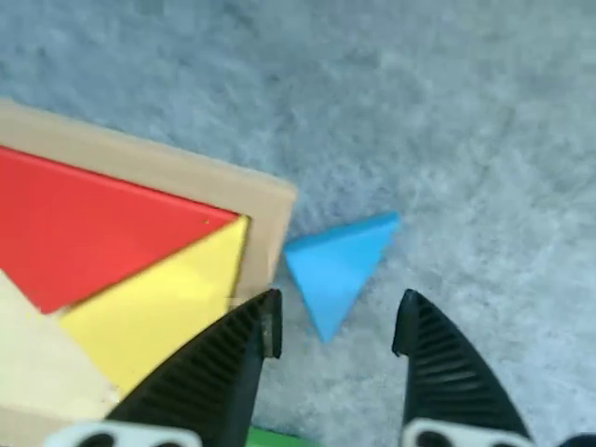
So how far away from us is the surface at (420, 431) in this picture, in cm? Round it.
7
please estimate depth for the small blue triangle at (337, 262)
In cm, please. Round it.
12
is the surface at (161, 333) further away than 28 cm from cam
nope
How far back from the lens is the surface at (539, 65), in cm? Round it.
11
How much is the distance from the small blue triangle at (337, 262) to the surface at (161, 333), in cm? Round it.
6
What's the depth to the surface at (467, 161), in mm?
116
